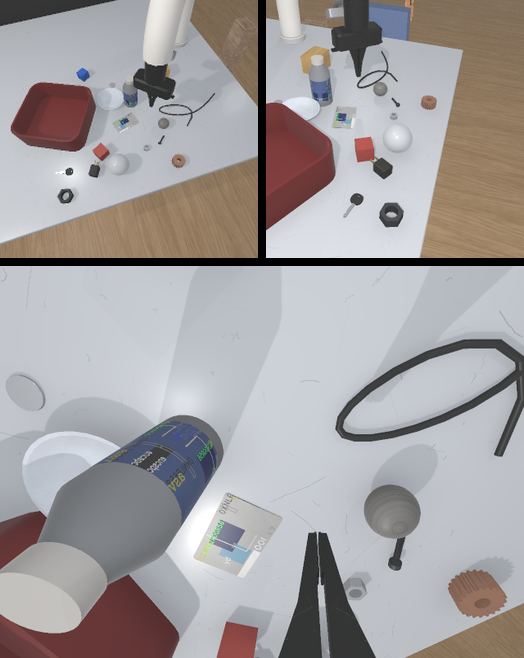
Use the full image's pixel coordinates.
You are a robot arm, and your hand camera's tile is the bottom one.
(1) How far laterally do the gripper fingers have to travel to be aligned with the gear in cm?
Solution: 14.6 cm to the right
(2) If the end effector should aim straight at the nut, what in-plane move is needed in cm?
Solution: 4.3 cm to the right, then 11.1 cm down
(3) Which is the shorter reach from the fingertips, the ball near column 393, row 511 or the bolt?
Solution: The ball
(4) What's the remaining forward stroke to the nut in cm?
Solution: 5.8 cm
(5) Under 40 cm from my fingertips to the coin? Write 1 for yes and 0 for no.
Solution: 1
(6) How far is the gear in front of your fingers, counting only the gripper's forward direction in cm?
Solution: 4.6 cm
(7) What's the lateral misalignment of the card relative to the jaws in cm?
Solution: 6.6 cm to the left
